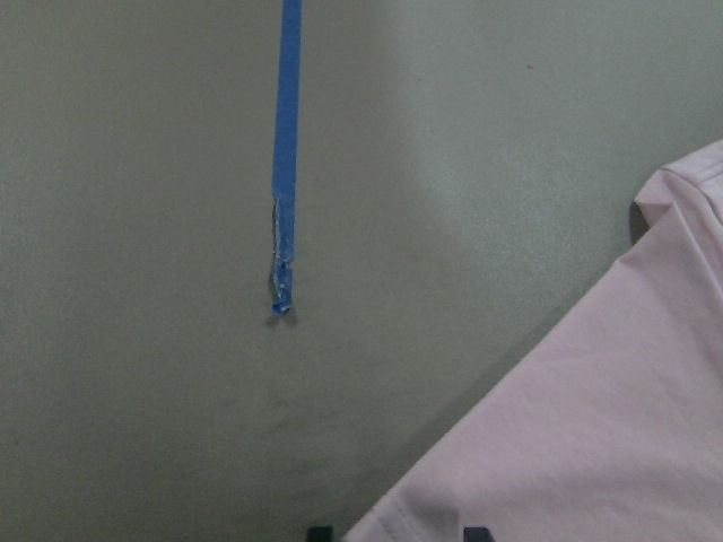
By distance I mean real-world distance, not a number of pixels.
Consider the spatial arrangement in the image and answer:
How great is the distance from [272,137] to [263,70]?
0.138 feet

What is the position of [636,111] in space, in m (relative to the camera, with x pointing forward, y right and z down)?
(0.257, 0.134, -0.080)

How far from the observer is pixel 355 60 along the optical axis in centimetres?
25.8

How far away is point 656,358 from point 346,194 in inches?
5.32

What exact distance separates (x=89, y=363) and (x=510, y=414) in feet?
0.475

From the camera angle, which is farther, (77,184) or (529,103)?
(529,103)

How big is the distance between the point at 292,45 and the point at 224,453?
19.4cm

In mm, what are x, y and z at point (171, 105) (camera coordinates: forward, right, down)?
(236, -86, -76)

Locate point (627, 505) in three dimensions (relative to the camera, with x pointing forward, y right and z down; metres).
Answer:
(0.170, 0.086, 0.075)

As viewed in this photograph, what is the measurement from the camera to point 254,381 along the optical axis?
0.180 meters

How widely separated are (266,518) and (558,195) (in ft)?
0.564

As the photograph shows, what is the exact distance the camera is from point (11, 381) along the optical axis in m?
0.175

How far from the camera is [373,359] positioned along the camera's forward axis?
187mm

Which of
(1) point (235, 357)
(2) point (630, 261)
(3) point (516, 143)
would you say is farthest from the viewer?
(3) point (516, 143)

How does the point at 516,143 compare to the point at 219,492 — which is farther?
the point at 516,143

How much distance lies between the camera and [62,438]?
167 millimetres

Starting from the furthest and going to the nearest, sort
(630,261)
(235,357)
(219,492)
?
1. (630,261)
2. (235,357)
3. (219,492)

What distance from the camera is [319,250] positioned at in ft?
0.677

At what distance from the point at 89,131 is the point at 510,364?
198 mm

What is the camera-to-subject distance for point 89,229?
203 mm

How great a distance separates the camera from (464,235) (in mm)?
215

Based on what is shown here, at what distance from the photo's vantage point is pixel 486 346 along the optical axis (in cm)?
19.3

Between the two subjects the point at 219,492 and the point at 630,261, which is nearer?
the point at 219,492
